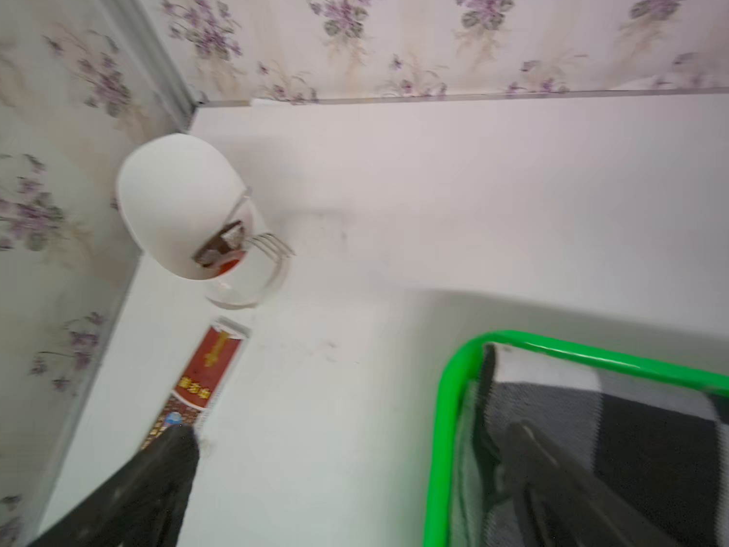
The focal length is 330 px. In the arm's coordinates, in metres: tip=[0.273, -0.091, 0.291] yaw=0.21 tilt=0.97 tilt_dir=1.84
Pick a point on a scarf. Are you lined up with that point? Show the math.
Scarf: at (647, 443)
Where the gripper would land, going straight down: (379, 441)
Gap right in the image: about 0.189 m
Gap up in the image: about -0.002 m
Image right, in the arm's axes = (cos(yaw), sin(yaw)) = (cos(0.21), sin(0.21)) = (0.978, 0.208)
Image up, in the arm's axes = (-sin(yaw), cos(yaw)) = (-0.208, 0.978)
Move = gap right * image right + gap up * image up = 0.189 * (0.978, 0.208) + (-0.002) * (-0.208, 0.978) = (0.185, 0.037) m
Goal = tip + move = (0.273, -0.091) + (0.185, 0.037) = (0.458, -0.054) m
Distance to move = sqrt(0.185^2 + 0.037^2) = 0.189 m
Lined up (within 0.02 m)? 0.189 >= 0.02, so no
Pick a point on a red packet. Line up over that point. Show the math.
Red packet: at (206, 373)
Where the gripper would land, going straight down: (379, 441)
Gap right in the image: about -0.202 m
Gap up in the image: about 0.066 m
Image right, in the arm's axes = (cos(yaw), sin(yaw)) = (cos(0.21), sin(0.21)) = (0.978, 0.208)
Image up, in the arm's axes = (-sin(yaw), cos(yaw)) = (-0.208, 0.978)
Move = gap right * image right + gap up * image up = -0.202 * (0.978, 0.208) + 0.066 * (-0.208, 0.978) = (-0.211, 0.023) m
Goal = tip + move = (0.273, -0.091) + (-0.211, 0.023) = (0.062, -0.068) m
Distance to move = sqrt((-0.211)^2 + 0.023^2) = 0.212 m
Lined up before moving (within 0.02 m)? 0.212 >= 0.02, so no
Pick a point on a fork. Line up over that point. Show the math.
Fork: at (269, 243)
Where the gripper would land, going straight down: (379, 441)
Gap right in the image: about -0.116 m
Gap up in the image: about 0.187 m
Image right, in the arm's axes = (cos(yaw), sin(yaw)) = (cos(0.21), sin(0.21)) = (0.978, 0.208)
Image up, in the arm's axes = (-sin(yaw), cos(yaw)) = (-0.208, 0.978)
Move = gap right * image right + gap up * image up = -0.116 * (0.978, 0.208) + 0.187 * (-0.208, 0.978) = (-0.152, 0.159) m
Goal = tip + move = (0.273, -0.091) + (-0.152, 0.159) = (0.121, 0.068) m
Distance to move = sqrt((-0.152)^2 + 0.159^2) = 0.220 m
Lined up before moving (within 0.02 m)? 0.220 >= 0.02, so no
